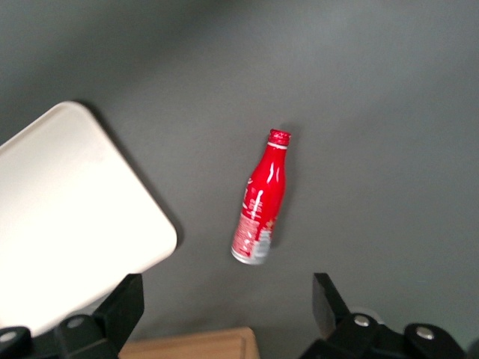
How long would the bottle be if I held it up to a ruler?
18.5 cm
The bottle width?
4.9 cm
Estimate the distance from the camera to the bottle.
36.5 cm
